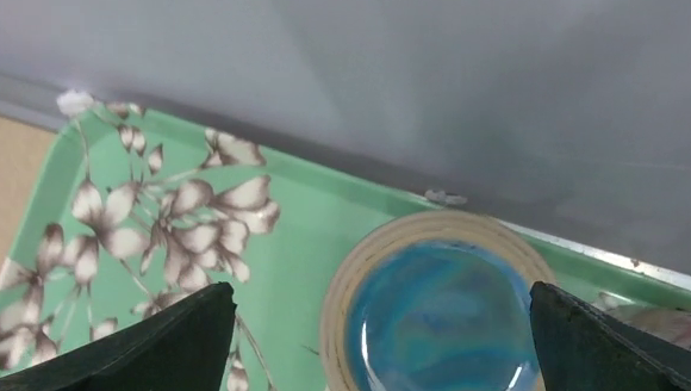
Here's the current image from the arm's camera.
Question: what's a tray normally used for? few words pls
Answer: carrying or serving items

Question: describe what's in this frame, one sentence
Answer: A round, beige-rimmed vessel with a glossy blue interior sits on a green tray with a brownish-grey flower print, next to a grey surface, with dark gripper fingers at the bottom corners.

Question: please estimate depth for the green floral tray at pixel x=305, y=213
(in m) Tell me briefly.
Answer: Somewhere near 0.295 m.

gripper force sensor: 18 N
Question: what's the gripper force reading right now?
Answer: The gripper force reading is 18 N.

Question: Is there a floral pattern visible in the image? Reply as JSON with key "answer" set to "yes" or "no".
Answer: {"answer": "yes"}

